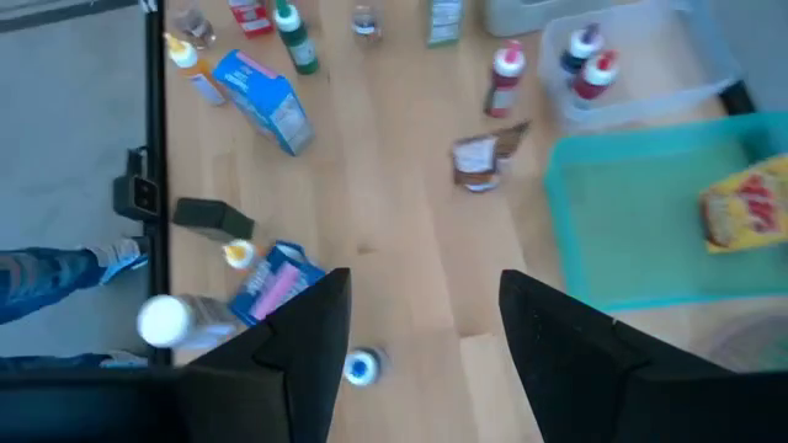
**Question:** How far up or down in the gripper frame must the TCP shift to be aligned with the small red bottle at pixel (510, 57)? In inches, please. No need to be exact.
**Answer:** up: 3 inches

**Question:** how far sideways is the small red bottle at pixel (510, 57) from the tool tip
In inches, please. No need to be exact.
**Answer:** right: 4 inches

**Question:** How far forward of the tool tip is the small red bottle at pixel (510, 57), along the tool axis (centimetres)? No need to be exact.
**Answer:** approx. 36 centimetres

